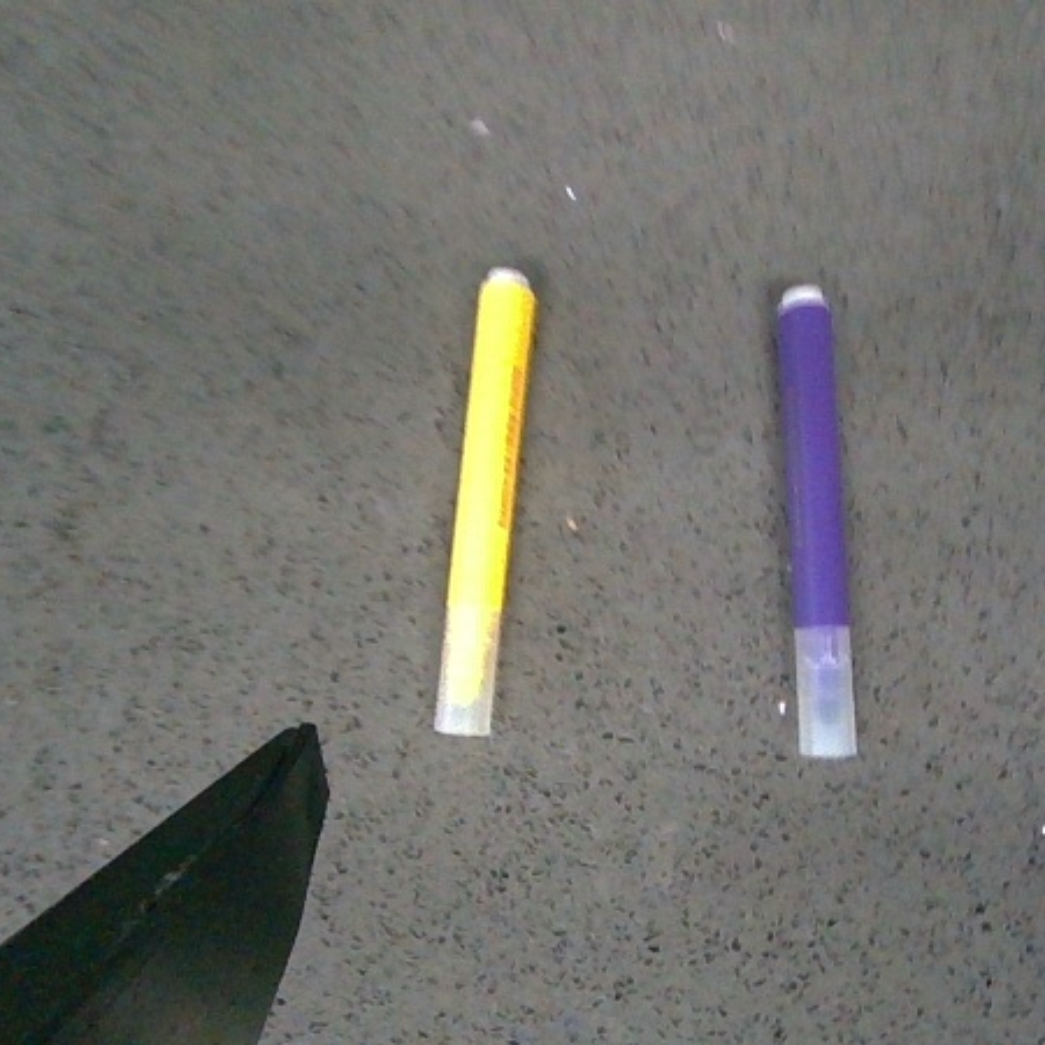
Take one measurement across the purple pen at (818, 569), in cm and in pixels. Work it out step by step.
Physical size ≈ 12.8 cm
Edge pixels: (803, 286), (829, 754)
Size in the image = √((829 − 803)² + (754 − 286)²) = 469 px
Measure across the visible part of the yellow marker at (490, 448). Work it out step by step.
Physical size ≈ 12.8 cm
Edge pixels: (460, 735), (510, 271)
Size in the image = √((510 − 460)² + (735 − 271)²) = 467 px
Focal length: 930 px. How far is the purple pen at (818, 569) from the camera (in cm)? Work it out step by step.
Depth = focal length × physical size ÷ size in the image = 930 × 12.8 ÷ 469 = 25.4 cm
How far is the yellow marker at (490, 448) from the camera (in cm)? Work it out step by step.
Depth = focal length × physical size ÷ size in the image = 930 × 12.8 ÷ 467 = 25.5 cm
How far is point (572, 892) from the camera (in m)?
0.245
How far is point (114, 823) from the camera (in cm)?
25.0
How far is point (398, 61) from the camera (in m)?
0.278
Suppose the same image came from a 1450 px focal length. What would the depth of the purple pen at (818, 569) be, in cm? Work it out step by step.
Depth = focal length × physical size ÷ size in the image = 1450 × 12.8 ÷ 469 = 39.6 cm
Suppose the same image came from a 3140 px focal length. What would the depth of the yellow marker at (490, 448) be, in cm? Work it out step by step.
Depth = focal length × physical size ÷ size in the image = 3140 × 12.8 ÷ 467 = 86.1 cm
